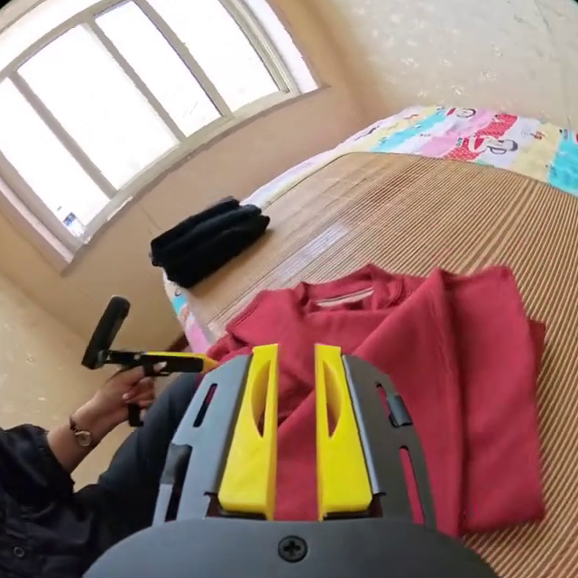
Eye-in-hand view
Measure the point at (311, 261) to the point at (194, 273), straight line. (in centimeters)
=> 29.6 cm.
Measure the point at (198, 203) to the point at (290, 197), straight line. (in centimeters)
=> 67.6 cm.
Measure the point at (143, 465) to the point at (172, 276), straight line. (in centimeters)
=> 41.6 cm.
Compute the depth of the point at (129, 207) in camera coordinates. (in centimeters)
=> 109.3 cm.
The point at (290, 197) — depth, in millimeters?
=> 747 mm.
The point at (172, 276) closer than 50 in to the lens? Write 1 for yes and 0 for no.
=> 1
